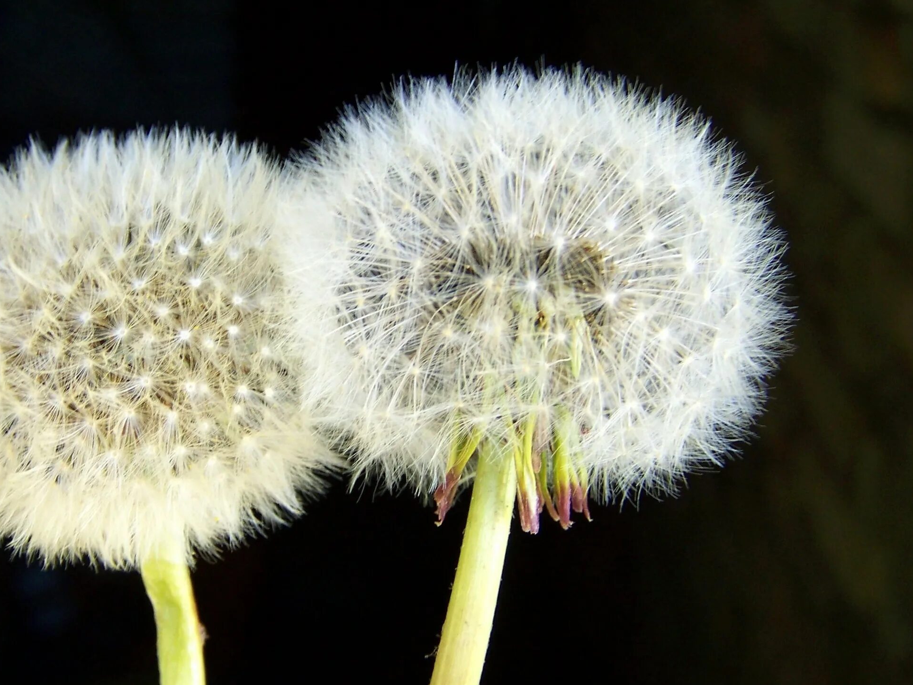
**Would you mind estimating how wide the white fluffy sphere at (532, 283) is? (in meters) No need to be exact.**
0.04 meters

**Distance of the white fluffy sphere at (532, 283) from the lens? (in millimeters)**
109 millimeters

